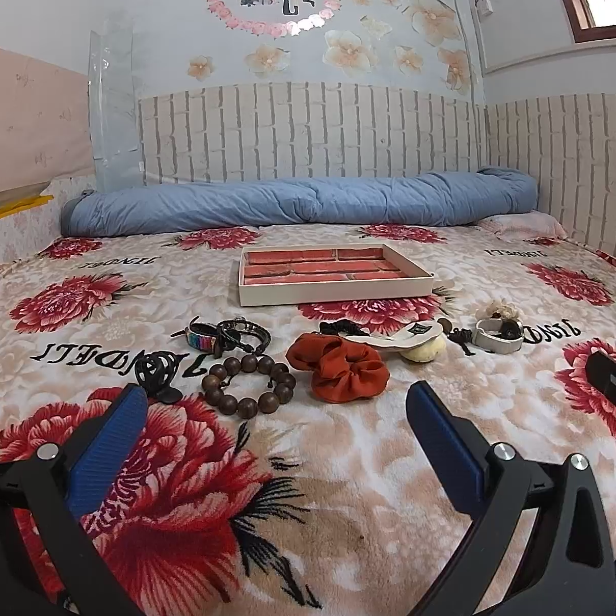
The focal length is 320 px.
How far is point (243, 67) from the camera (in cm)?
119.3
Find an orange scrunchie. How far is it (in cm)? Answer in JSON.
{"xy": [350, 369], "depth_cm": 30.3}
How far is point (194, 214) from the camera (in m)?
1.045
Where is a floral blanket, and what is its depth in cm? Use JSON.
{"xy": [313, 516], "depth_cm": 17.0}
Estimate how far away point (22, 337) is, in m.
0.405
